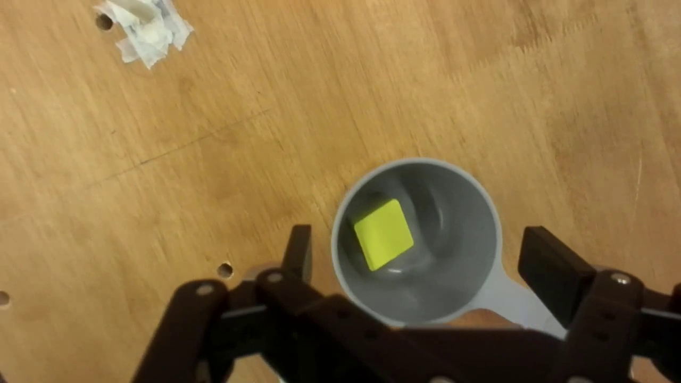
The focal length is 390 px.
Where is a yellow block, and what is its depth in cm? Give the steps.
Position in the image: (384, 235)
Opposite edges: (374, 211), (393, 259)
Size in the image = √((393 − 374)² + (259 − 211)²) = 52 px
True size ≈ 3.2 cm
Depth = focal length × true size ÷ size in the image = 390 × 3.2 ÷ 52 = 24.0 cm
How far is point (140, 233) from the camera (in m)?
0.238
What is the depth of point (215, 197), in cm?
24.0
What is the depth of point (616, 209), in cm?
26.4
